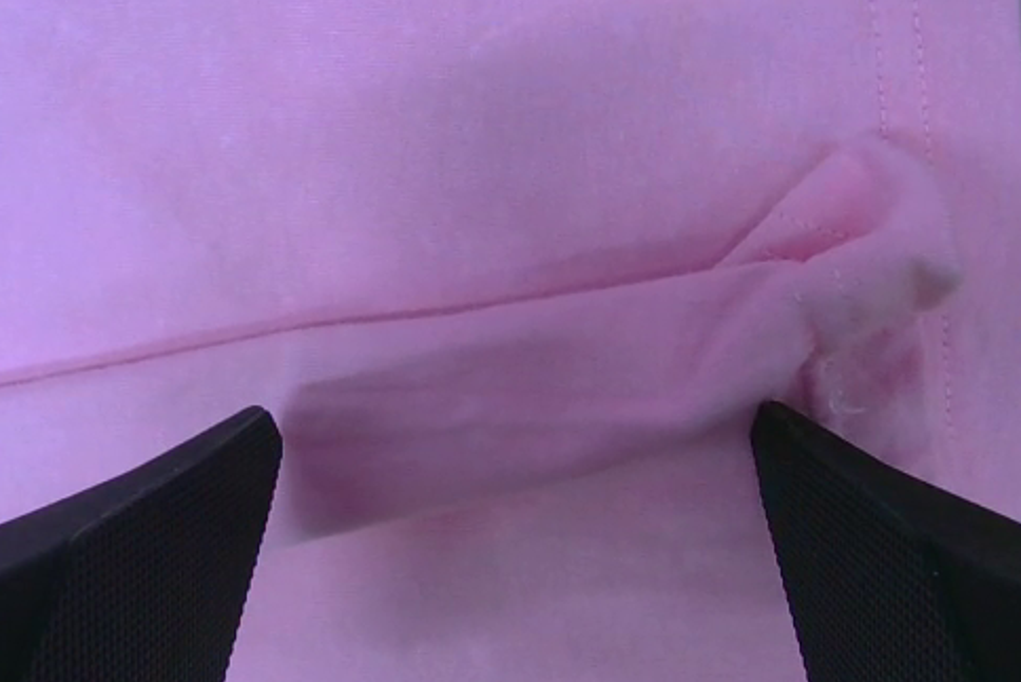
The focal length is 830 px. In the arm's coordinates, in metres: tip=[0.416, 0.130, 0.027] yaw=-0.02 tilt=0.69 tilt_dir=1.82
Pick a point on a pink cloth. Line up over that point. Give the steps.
Pink cloth: pixel (503, 144)
Spot straight below the gripper: (518, 416)
Error right in the image ≈ -0.003 m
Error up in the image ≈ 0.050 m
Image right, in the arm's axes = (cos(yaw), sin(yaw)) = (cos(-0.02), sin(-0.02)) = (1.000, -0.020)
Image up, in the arm's axes = (-sin(yaw), cos(yaw)) = (0.020, 1.000)
Move = error right × image right + error up × image up = -0.003 × (1.000, -0.020) + 0.050 × (0.020, 1.000) = (-0.002, 0.050) m
New position = tip + move = (0.416, 0.130) + (-0.002, 0.050) = (0.414, 0.180) m
Distance to move = √((-0.002)² + 0.050²) = 0.050 m
Already lined up (within 0.02 m)? 0.050 ≥ 0.02, so no
